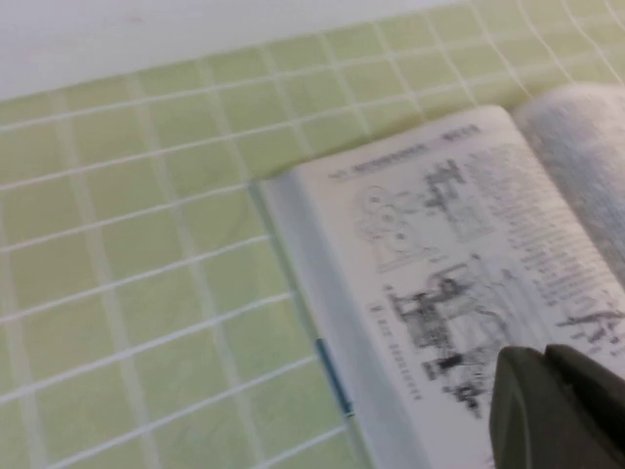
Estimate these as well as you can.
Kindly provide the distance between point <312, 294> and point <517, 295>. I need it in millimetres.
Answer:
About 126 mm
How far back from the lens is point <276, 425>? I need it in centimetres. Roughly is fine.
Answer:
About 31 cm
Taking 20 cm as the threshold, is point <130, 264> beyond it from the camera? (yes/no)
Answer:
Yes
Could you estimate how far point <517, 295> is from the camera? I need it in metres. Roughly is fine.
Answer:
About 0.36 m
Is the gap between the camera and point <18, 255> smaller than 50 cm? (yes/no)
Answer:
Yes
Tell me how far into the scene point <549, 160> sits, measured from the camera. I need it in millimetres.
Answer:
About 415 mm
